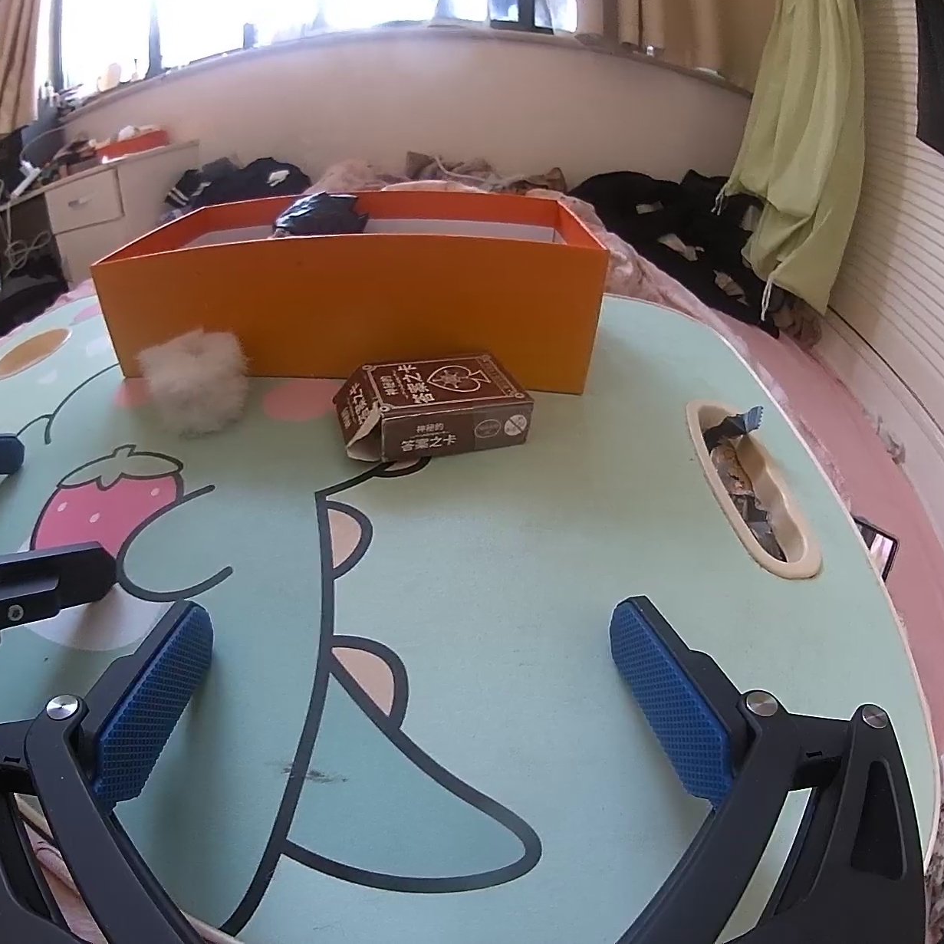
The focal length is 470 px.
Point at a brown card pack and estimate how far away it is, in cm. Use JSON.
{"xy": [459, 402], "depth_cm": 15.9}
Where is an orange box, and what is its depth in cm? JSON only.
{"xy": [447, 274], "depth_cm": 16.9}
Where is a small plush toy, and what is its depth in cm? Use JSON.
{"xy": [195, 374], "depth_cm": 16.8}
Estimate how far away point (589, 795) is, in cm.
7.9
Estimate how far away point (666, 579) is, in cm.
12.3
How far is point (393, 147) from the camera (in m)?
1.17
